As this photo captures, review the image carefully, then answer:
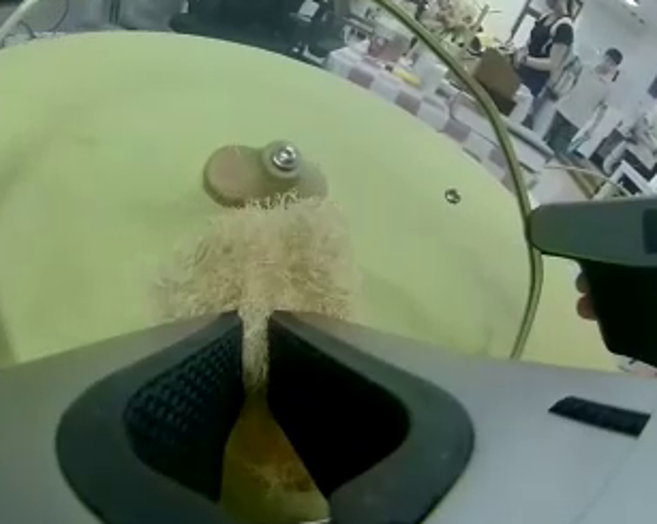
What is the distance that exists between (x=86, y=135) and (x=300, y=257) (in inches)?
5.89

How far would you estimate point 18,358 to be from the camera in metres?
0.09

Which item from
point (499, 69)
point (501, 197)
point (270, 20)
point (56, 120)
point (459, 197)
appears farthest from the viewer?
point (270, 20)

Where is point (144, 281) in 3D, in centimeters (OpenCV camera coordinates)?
(-7.6, 1.2, 12.6)

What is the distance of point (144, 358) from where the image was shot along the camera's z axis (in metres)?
0.07

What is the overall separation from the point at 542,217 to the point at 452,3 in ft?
2.88

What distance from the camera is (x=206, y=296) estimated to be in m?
0.11

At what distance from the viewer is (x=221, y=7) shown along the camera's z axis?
124.9 centimetres

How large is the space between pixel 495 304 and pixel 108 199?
259mm

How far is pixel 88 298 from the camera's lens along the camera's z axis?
109 mm

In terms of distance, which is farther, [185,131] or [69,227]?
[185,131]

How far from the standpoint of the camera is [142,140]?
167mm

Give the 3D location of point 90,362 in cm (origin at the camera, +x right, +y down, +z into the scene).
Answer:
(-5.5, 2.9, 6.8)

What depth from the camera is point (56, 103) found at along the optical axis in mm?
144

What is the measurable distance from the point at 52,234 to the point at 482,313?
255 millimetres

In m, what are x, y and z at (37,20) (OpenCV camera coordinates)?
(-1.390, -1.085, 0.841)

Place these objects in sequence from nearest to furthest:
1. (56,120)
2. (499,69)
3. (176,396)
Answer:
(176,396) < (56,120) < (499,69)

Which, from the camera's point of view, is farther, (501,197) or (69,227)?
(501,197)

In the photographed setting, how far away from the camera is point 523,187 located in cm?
19.5

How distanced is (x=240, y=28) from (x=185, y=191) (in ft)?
5.17

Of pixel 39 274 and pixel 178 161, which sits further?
pixel 178 161

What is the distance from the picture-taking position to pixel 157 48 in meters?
0.24

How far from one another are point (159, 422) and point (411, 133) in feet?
1.27
